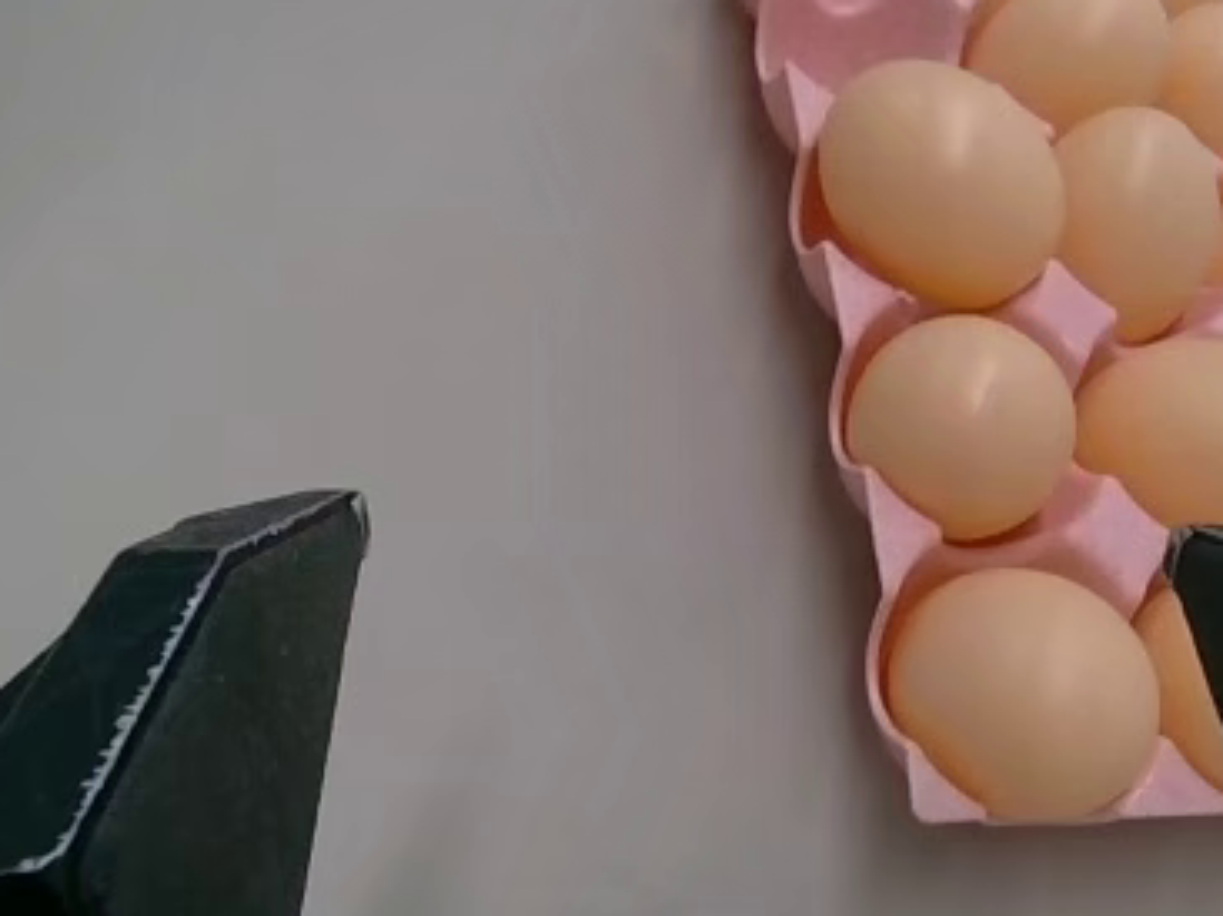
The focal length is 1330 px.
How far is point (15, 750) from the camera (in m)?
0.06
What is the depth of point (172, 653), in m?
0.07
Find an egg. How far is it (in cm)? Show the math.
Position in the image: (1020, 683)
Edge pixels: (928, 591), (1125, 787)
Span in pixels = sqrt((1125 - 928)^2 + (787 - 591)^2) = 278 px
True span: about 4.2 cm
Distance from the camera = focal length * true span / span in pixels = 1330 * 4.2 / 278 = 20.1 cm
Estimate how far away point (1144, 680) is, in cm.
20.6
